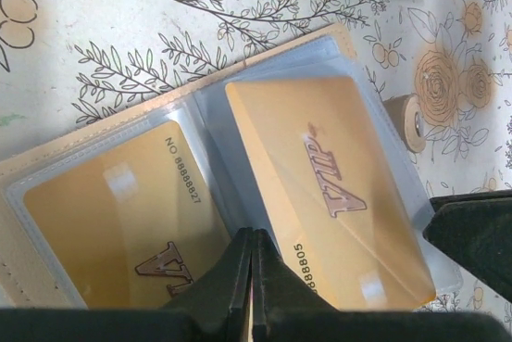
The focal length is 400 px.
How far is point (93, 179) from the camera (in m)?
0.117
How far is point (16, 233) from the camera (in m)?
0.112
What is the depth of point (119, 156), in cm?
12.2
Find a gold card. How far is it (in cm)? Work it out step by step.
Pixel: (124, 212)
Endpoints: (62, 264), (209, 190)
Span in pixels = √((209 − 62)² + (264 − 190)²) = 165 px
Actual span ≈ 4.9 cm
Distance from the camera = focal length × actual span / span in pixels = 400 × 4.9 / 165 = 11.9 cm
